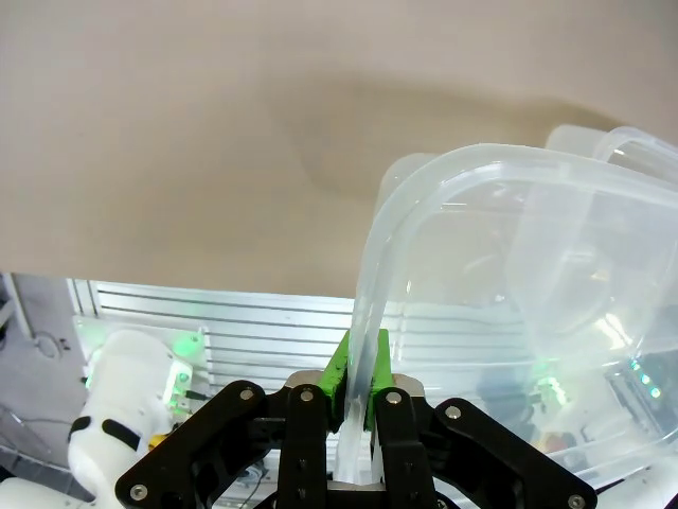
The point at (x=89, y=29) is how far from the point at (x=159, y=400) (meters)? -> 0.492 meters
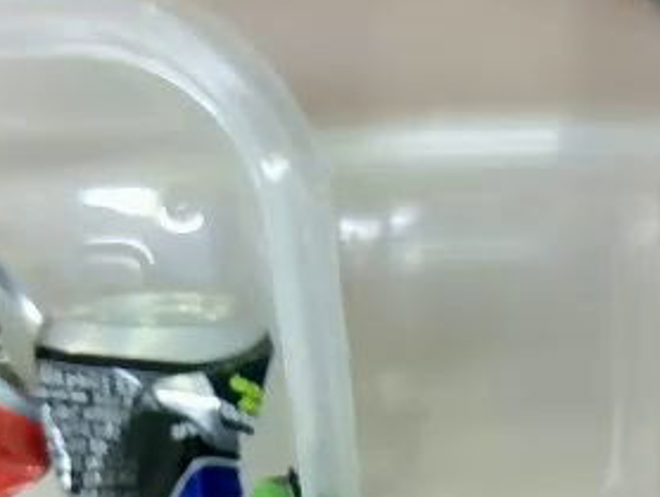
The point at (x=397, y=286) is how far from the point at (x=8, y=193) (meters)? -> 0.165 meters
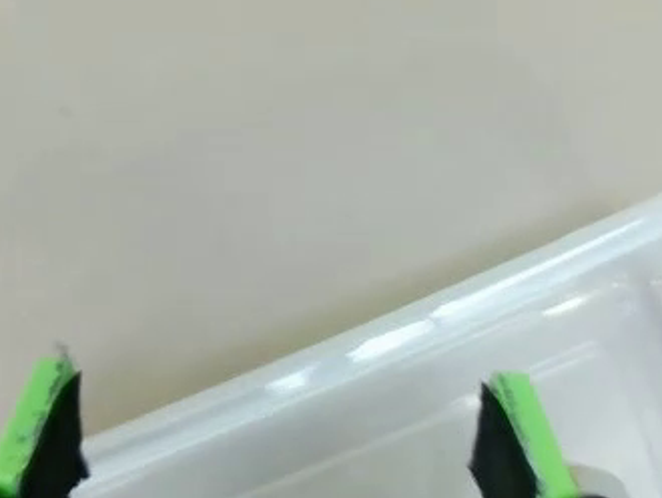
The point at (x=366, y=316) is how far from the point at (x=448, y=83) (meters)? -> 0.087 meters
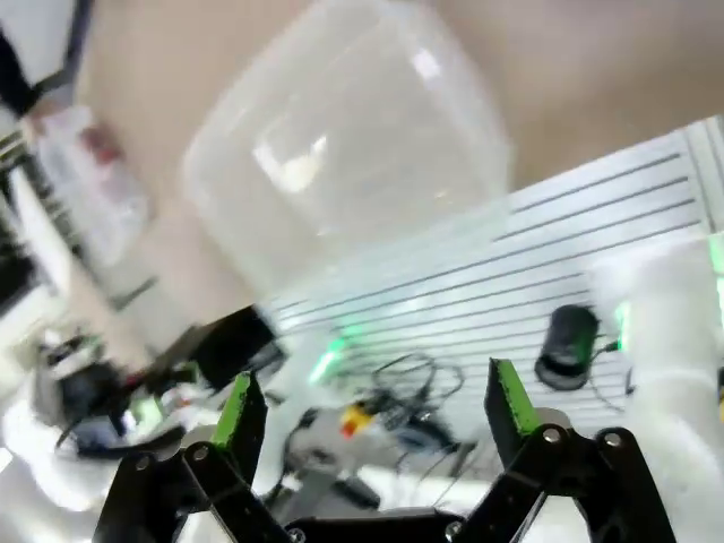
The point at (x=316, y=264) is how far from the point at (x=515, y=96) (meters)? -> 0.323 meters
